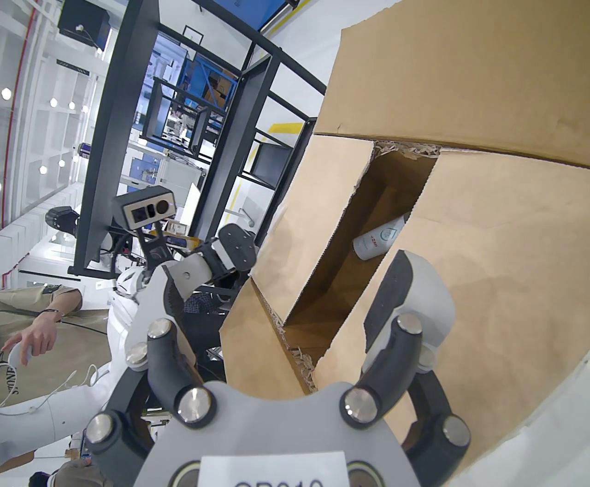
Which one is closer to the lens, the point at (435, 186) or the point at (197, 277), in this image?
It looks like the point at (435, 186) is nearer.
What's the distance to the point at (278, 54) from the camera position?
58.6 centimetres or so.
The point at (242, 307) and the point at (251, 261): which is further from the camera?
The point at (242, 307) is more distant.
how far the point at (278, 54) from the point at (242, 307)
My estimate is 66.3 centimetres.
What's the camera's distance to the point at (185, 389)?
Somewhere near 6.2 centimetres.
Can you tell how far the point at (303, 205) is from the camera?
It's roughly 27.8 centimetres from the lens.
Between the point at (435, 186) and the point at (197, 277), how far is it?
Best guess: 25.5 centimetres.
